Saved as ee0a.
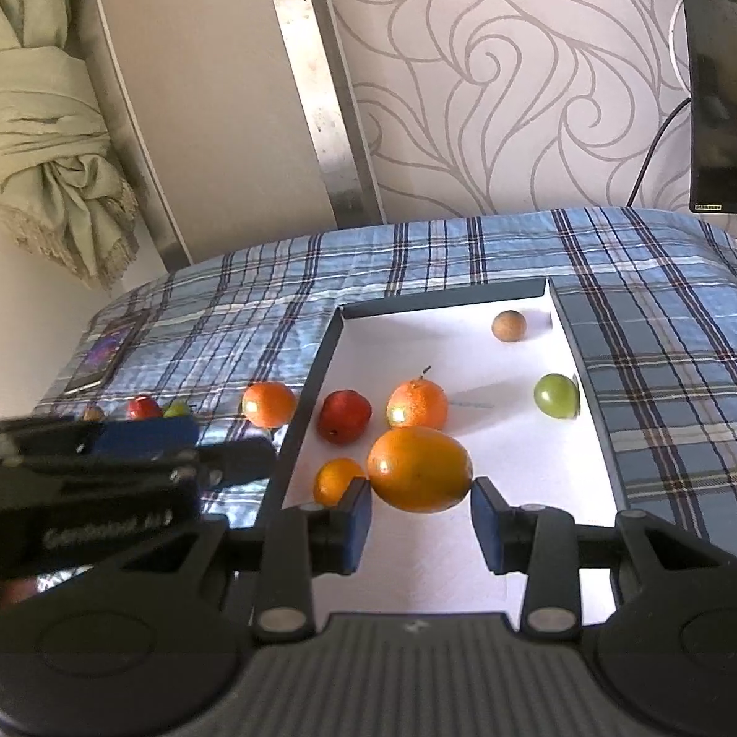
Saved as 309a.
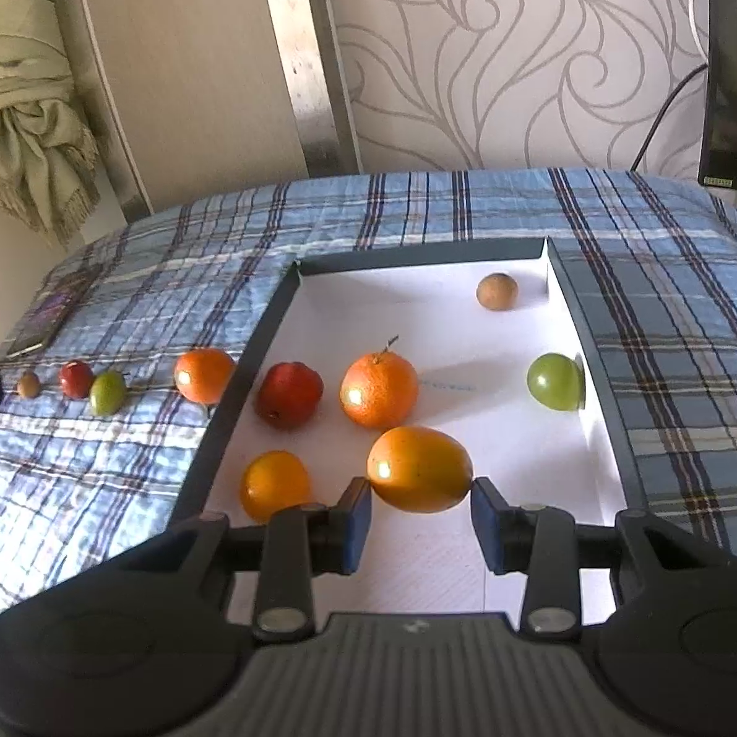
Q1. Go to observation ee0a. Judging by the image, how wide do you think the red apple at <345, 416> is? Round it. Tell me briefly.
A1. The red apple at <345, 416>: about 3 centimeters.

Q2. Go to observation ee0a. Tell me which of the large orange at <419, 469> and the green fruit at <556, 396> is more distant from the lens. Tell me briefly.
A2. The green fruit, by depth.

